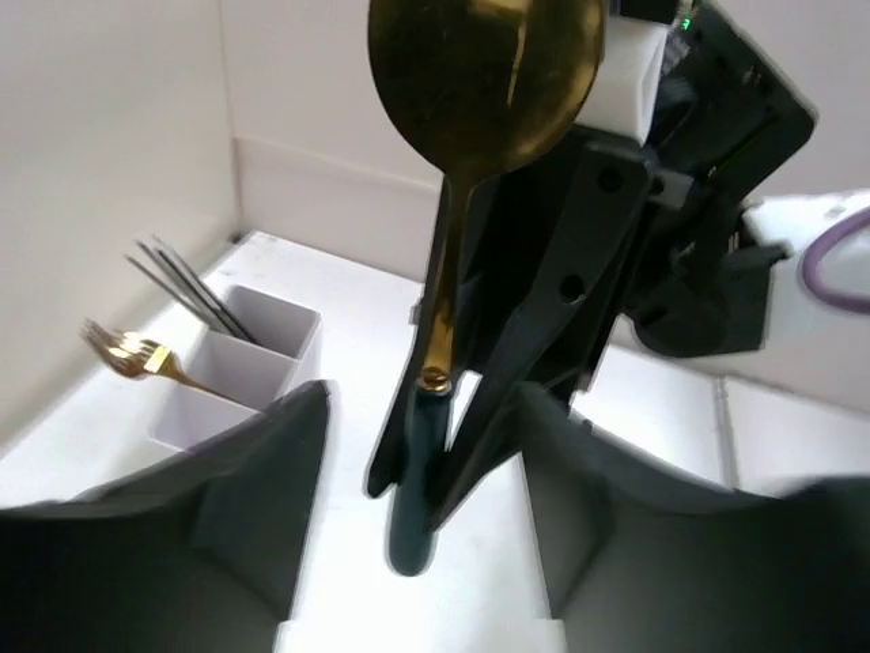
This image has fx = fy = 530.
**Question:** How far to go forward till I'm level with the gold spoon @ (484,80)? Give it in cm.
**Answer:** Something like 2.8 cm.

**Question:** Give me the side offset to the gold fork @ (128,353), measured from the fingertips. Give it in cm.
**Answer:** Roughly 24.5 cm left for the gold fork @ (128,353).

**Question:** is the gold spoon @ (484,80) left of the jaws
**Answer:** No

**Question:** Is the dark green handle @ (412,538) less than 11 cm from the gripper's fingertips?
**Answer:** Yes

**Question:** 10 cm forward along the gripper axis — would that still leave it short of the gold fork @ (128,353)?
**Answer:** Yes

